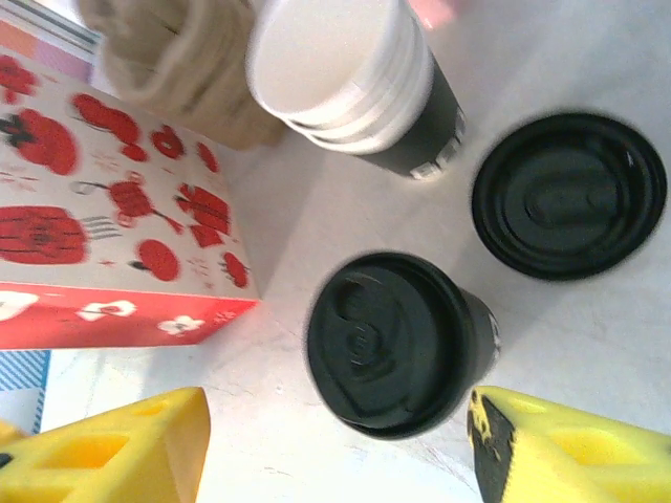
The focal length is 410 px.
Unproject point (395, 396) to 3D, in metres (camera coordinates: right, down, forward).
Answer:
(0.028, 0.061, 0.175)

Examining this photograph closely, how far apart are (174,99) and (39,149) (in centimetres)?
10.5

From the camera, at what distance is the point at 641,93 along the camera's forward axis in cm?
24.2

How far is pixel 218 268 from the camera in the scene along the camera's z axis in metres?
0.383

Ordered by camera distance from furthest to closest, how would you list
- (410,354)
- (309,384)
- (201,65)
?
(309,384) → (201,65) → (410,354)

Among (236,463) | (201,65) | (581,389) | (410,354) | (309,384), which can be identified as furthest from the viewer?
(236,463)

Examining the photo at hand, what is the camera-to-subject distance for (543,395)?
0.816 ft

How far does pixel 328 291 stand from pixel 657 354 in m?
0.181

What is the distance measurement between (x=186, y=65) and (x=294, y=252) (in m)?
0.178

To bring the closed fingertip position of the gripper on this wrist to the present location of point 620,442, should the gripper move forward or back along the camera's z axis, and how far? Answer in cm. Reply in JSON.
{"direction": "back", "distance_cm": 2.7}

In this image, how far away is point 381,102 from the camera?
19.9 cm

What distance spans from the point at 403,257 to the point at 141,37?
0.961ft

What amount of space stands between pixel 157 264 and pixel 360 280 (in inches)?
8.15

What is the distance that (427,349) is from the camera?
170 mm

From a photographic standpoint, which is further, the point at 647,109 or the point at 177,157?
the point at 177,157

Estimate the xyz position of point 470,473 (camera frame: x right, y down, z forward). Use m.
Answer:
(0.091, 0.144, 0.267)

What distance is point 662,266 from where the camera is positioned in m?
0.224

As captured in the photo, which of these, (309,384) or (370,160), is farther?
(309,384)

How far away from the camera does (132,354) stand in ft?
1.728

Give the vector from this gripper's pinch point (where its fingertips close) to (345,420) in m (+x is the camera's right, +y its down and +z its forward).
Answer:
(0.006, 0.045, 0.102)

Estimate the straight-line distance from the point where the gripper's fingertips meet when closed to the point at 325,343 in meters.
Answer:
0.110

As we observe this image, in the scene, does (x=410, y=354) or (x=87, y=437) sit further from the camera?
(x=410, y=354)

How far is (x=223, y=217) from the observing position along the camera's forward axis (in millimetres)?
429

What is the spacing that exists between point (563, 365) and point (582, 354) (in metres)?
0.012

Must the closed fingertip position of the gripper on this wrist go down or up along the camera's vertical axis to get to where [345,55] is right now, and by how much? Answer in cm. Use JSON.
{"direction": "up", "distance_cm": 13.2}

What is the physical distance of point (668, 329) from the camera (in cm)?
21.9

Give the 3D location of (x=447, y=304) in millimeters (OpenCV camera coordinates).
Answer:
(51, 23, 180)
